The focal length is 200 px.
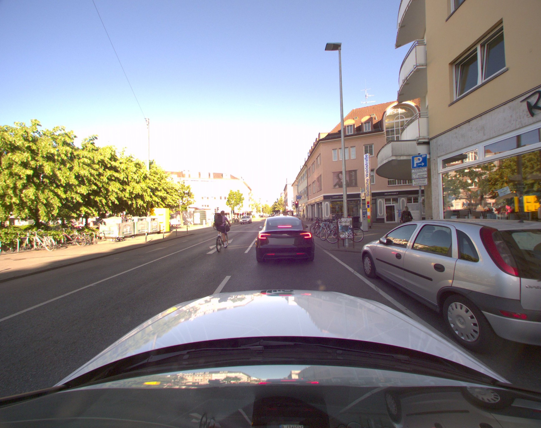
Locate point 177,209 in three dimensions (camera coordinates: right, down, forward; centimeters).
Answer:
(-1615, -48, 3395)

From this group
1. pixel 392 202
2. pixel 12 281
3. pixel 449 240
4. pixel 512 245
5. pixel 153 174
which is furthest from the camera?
pixel 392 202

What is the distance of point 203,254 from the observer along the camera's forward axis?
8.02m

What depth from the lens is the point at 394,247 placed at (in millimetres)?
3711

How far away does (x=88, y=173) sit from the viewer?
11996 millimetres

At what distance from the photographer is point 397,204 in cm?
2434

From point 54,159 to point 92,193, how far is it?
2.72 metres

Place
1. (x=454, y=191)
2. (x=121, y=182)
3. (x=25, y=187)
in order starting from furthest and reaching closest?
(x=121, y=182)
(x=25, y=187)
(x=454, y=191)

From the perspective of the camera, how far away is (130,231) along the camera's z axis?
1526 centimetres

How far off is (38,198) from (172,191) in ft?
38.9

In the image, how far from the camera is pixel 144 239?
48.5ft

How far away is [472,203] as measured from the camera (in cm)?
740

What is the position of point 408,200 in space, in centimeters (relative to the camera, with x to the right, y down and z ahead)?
(1599, -147, 2409)

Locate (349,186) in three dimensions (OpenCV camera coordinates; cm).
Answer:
(976, -340, 2613)

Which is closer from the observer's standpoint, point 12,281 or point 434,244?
point 434,244

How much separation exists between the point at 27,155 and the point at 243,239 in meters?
11.3

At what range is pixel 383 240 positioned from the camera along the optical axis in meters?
4.02

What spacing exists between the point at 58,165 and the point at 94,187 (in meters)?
1.86

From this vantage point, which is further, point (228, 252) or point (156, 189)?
point (156, 189)

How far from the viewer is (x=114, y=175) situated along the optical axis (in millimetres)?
14529

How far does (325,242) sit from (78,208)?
15146mm

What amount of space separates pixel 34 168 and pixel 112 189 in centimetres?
408

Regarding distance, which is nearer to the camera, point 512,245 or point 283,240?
point 512,245
